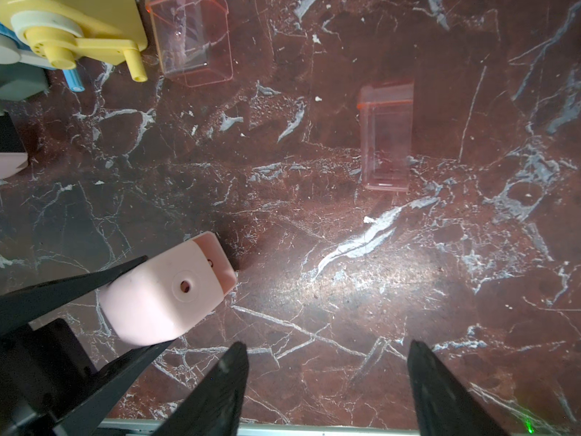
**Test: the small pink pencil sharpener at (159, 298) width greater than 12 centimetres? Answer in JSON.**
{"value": false}

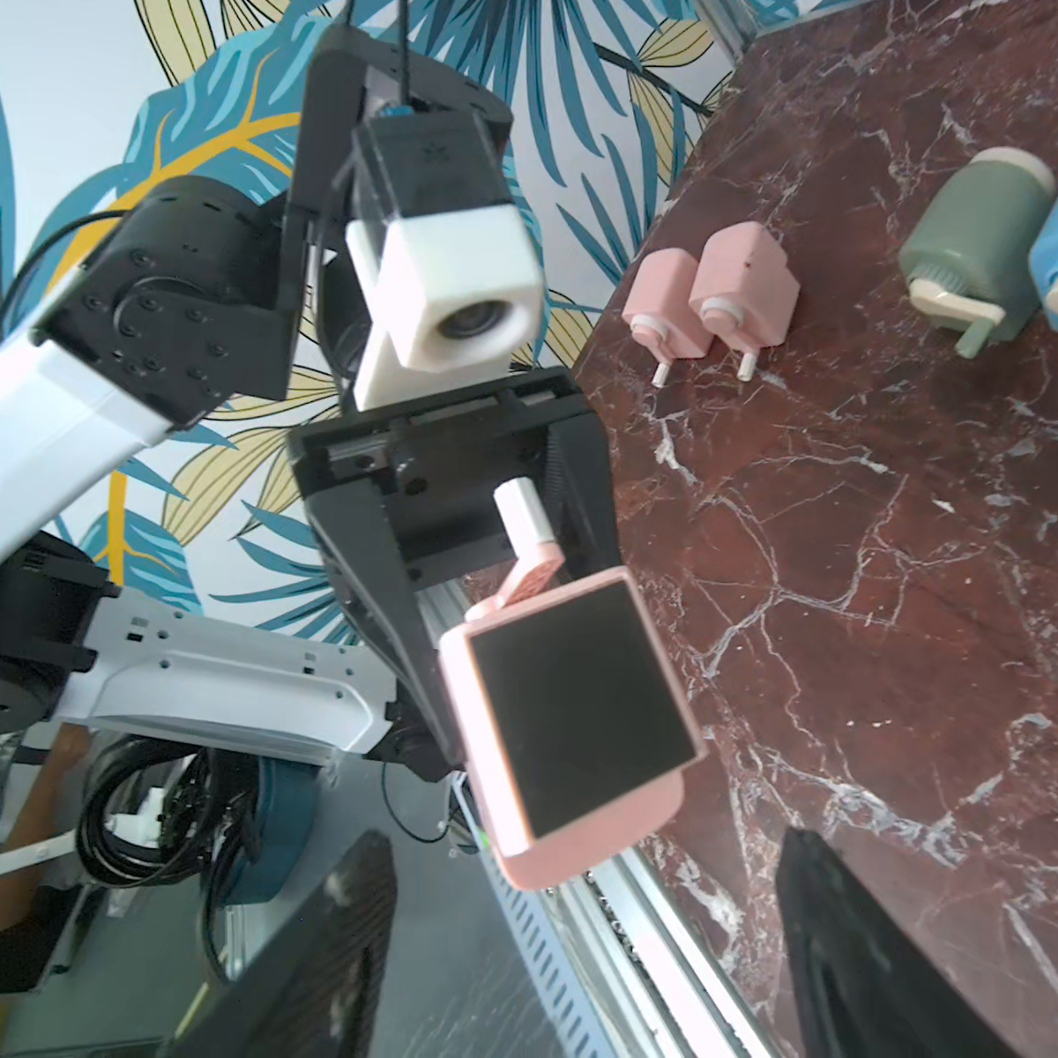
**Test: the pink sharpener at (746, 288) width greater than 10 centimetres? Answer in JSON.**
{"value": false}

